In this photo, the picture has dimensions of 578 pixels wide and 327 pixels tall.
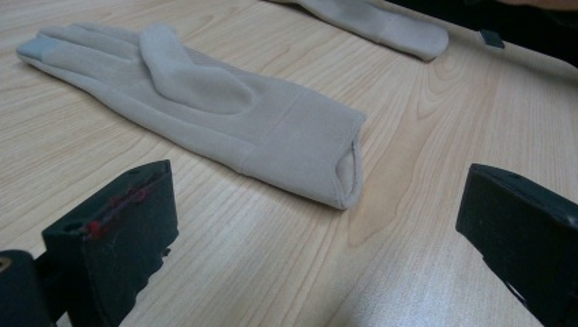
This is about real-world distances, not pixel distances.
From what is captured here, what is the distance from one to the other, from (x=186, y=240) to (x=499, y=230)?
4.57 inches

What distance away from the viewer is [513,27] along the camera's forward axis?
1.195 feet

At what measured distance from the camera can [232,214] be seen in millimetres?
145

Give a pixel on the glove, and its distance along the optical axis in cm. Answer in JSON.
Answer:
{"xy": [206, 102], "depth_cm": 19.3}

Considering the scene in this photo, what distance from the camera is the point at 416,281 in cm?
13.3

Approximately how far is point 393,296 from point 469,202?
64 mm

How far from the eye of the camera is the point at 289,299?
4.75 inches

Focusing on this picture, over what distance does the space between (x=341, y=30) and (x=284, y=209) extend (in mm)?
243

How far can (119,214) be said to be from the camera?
66 mm

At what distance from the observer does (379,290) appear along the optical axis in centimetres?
12.8

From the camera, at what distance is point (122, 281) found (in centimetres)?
6.7

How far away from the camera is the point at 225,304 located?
4.56 inches

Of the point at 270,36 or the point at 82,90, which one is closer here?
the point at 82,90

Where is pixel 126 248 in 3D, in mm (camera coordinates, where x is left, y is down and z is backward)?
(38, 20, -68)

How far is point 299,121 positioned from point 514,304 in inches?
5.75

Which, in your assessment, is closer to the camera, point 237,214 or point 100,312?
point 100,312

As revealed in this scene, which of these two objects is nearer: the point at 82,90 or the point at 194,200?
the point at 194,200

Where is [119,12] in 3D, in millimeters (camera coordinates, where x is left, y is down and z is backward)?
(160, -143, -277)
